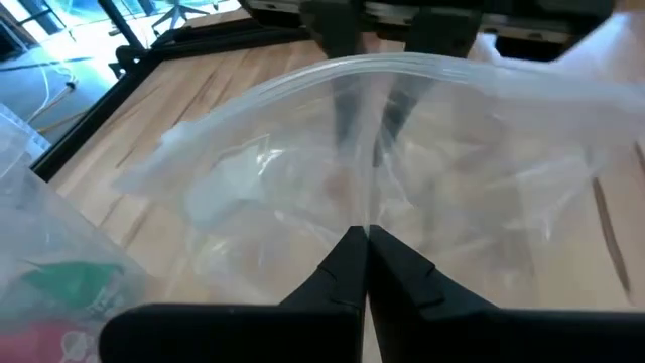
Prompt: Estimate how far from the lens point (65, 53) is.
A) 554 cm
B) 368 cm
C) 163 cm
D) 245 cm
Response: B

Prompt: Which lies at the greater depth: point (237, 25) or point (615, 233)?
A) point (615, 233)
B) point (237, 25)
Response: B

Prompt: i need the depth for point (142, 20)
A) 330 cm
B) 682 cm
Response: A

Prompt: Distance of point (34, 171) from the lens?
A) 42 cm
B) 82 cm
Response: A

